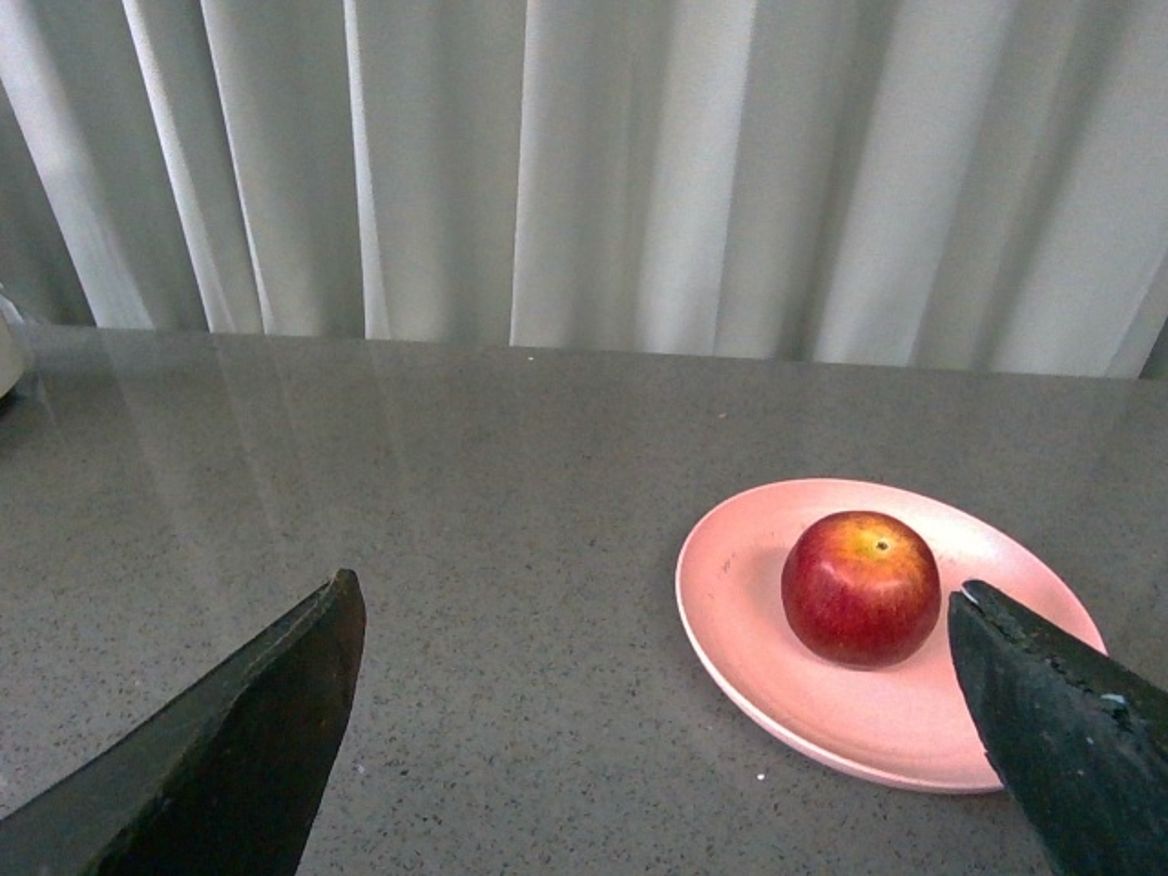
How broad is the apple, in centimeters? 7.8 centimeters
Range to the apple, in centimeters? 35.8 centimeters
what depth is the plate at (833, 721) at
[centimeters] 35.8 centimeters
